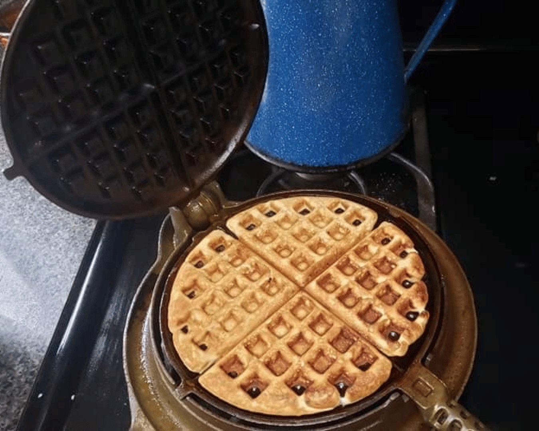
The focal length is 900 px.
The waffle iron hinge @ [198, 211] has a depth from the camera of 66.1 centimetres.
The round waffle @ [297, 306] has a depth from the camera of 61.4 centimetres.
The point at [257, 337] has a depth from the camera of 59.7 centimetres.
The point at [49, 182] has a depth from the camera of 56.0 centimetres.
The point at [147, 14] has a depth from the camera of 57.5 centimetres.
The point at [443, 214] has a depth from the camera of 76.4 centimetres.
